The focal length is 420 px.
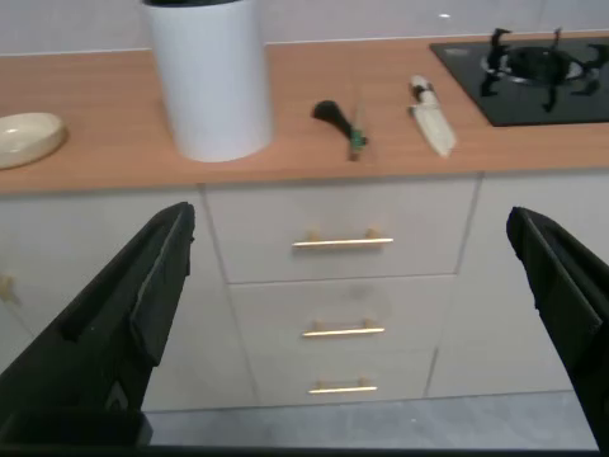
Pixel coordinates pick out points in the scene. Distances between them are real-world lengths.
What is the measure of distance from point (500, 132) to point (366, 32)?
51.0cm

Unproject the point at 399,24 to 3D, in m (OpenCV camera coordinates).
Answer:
(0.220, -0.471, 0.945)

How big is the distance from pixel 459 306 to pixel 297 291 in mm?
302

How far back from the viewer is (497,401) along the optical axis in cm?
100.8

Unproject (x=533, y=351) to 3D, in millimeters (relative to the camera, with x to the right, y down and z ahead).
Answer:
(490, 262, 858)

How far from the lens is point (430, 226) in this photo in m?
0.617

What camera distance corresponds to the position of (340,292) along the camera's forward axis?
2.348 feet

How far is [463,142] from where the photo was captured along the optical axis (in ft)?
1.868

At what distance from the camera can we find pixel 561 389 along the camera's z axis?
0.979m

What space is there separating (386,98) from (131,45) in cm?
66.0

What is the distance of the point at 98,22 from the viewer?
3.161 ft

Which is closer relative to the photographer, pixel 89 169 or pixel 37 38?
pixel 89 169

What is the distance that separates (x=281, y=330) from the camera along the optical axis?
0.786 m

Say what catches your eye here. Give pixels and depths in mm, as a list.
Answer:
- drawers (428, 229): 619 mm

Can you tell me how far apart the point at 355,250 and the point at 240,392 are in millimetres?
502

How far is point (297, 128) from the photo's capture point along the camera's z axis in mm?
613
